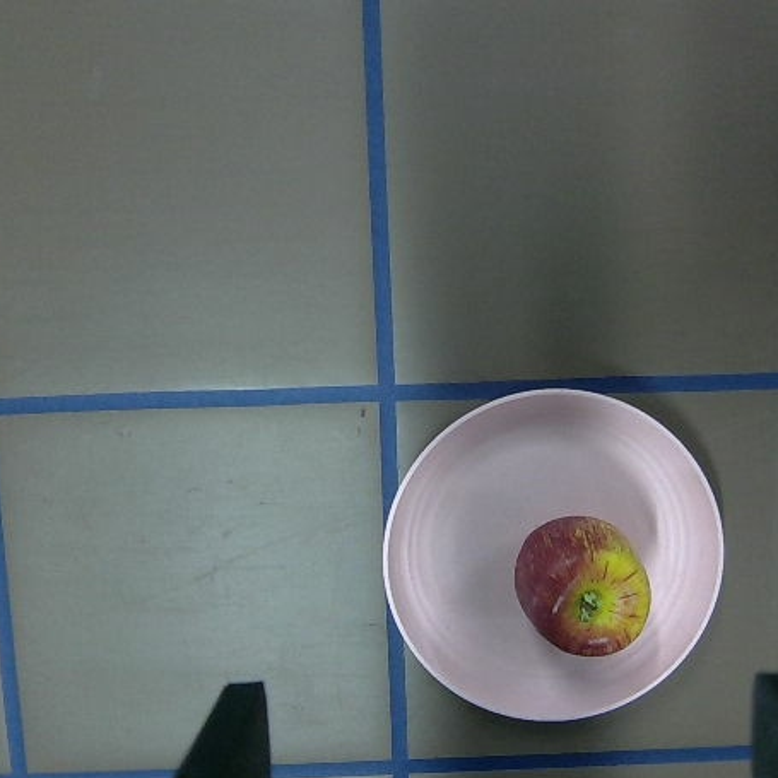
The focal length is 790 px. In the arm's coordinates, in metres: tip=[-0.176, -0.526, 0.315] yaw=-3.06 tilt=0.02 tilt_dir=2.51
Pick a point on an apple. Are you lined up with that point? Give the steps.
Apple: pixel (580, 573)
Going straight down, the gripper lands at: (455, 449)
Error right in the picture ≈ 0.063 m
Error up in the picture ≈ -0.056 m
Picture right, in the arm's axes = (cos(yaw), sin(yaw)) = (cos(-3.06), sin(-3.06)) = (-0.997, -0.082)
Picture up, in the arm's axes = (-sin(yaw), cos(yaw)) = (0.082, -0.997)
Move = error right × picture right + error up × picture up = 0.063 × (-0.997, -0.082) + (-0.056) × (0.082, -0.997) = (-0.067, 0.051) m
Goal = tip + move = (-0.176, -0.526) + (-0.067, 0.051) = (-0.243, -0.475) m
Distance to move = √((-0.067)² + 0.051²) = 0.084 m
Lined up (within 0.02 m)? 0.084 ≥ 0.02, so no
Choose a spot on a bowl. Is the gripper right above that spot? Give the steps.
Bowl: pixel (534, 457)
Going straight down, the gripper lands at: (455, 449)
Error right in the picture ≈ 0.047 m
Error up in the picture ≈ -0.006 m
Picture right, in the arm's axes = (cos(yaw), sin(yaw)) = (cos(-3.06), sin(-3.06)) = (-0.997, -0.082)
Picture up, in the arm's axes = (-sin(yaw), cos(yaw)) = (0.082, -0.997)
Move = error right × picture right + error up × picture up = 0.047 × (-0.997, -0.082) + (-0.006) × (0.082, -0.997) = (-0.047, 0.002) m
Goal = tip + move = (-0.176, -0.526) + (-0.047, 0.002) = (-0.223, -0.524) m
Distance to move = √((-0.047)² + 0.002²) = 0.047 m
Lined up (within 0.02 m)? 0.047 ≥ 0.02, so no
